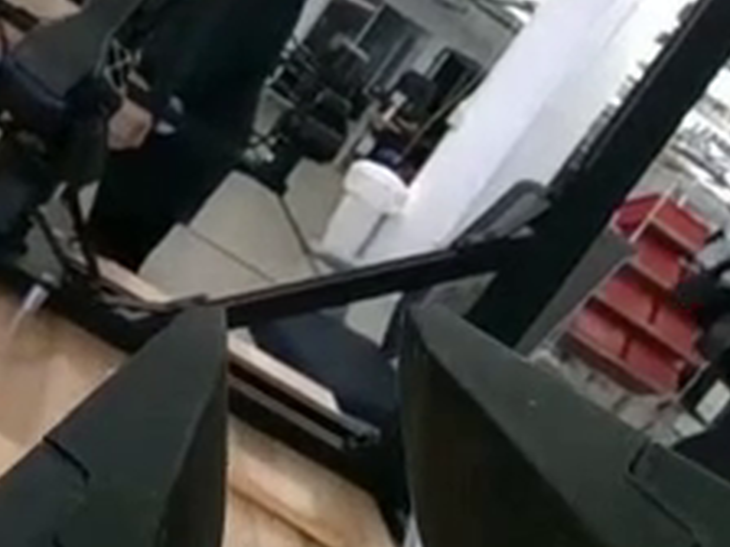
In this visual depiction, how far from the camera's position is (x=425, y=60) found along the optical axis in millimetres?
5197

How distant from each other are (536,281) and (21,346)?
15.14 inches

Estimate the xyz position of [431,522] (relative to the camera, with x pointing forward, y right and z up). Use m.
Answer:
(0.097, 0.005, -0.022)

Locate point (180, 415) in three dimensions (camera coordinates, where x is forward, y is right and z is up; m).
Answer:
(0.079, -0.014, -0.011)

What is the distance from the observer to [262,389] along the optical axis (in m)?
0.85

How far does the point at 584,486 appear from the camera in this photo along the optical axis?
0.238 ft

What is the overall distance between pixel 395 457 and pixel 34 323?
12.16 inches

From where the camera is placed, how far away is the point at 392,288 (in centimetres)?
79.8

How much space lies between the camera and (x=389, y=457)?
0.86m

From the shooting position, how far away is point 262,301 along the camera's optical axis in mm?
781

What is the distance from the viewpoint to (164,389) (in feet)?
0.28

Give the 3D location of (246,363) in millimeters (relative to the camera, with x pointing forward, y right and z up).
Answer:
(854, -98, -71)

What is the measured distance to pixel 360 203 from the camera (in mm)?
4871

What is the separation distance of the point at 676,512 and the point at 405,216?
4.80m

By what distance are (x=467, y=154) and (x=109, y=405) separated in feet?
15.74

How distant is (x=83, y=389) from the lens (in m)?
0.68
